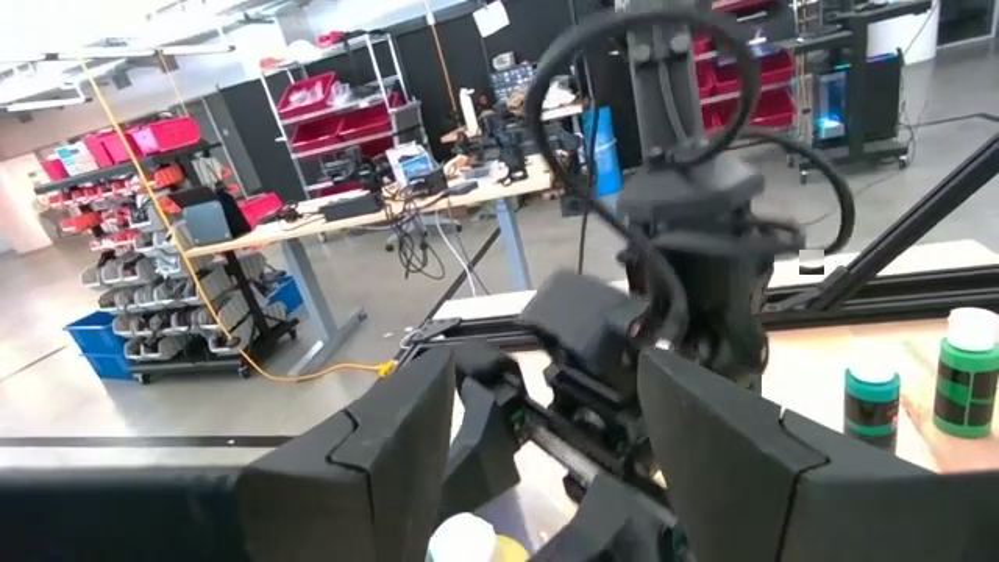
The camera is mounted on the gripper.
**Question:** Along the gripper's axis, how far is the white cap seen at (973,327) ahead of the jaws?
**Answer:** Approx. 9 in.

**Question:** what sideways move puts the gripper in line with the white cap seen at (973,327)?
**Answer:** Right by 13 in.

